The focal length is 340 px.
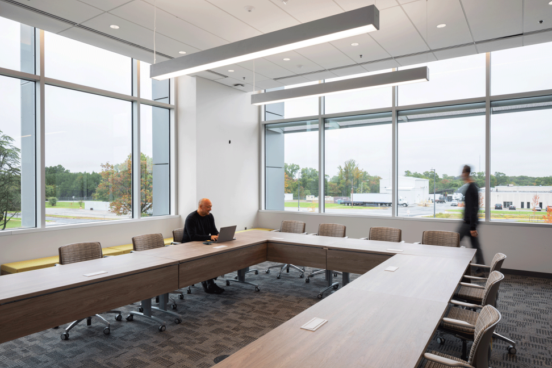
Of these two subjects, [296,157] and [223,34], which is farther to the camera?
[296,157]

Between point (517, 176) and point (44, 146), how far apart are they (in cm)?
810

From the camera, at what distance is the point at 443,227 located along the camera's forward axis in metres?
6.59

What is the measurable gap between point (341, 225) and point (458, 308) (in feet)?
8.84

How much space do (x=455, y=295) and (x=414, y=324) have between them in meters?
1.71

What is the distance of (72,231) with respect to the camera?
5.52 m

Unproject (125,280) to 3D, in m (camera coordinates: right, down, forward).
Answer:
(-1.38, 0.88, 3.09)

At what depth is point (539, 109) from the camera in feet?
19.5

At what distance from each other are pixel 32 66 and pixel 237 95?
4.12 metres

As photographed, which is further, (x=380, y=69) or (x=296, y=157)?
(x=296, y=157)

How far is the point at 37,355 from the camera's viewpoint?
307cm

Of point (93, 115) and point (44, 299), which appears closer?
point (44, 299)

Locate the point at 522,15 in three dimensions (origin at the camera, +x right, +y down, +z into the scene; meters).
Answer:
(3.19, -2.19, 4.36)

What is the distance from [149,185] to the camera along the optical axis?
696 cm

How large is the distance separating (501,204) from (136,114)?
715 centimetres

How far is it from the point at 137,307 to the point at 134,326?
0.55 meters

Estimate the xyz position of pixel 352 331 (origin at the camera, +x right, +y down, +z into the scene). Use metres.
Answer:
(0.44, 0.84, 1.92)

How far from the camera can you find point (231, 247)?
4403mm

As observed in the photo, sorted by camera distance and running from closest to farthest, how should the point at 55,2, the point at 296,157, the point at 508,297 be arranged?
the point at 55,2 < the point at 508,297 < the point at 296,157

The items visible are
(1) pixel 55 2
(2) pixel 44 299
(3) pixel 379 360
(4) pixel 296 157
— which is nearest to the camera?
(3) pixel 379 360

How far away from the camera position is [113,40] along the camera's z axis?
5.13m

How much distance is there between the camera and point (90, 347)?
127 inches

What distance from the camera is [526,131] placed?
19.8 ft
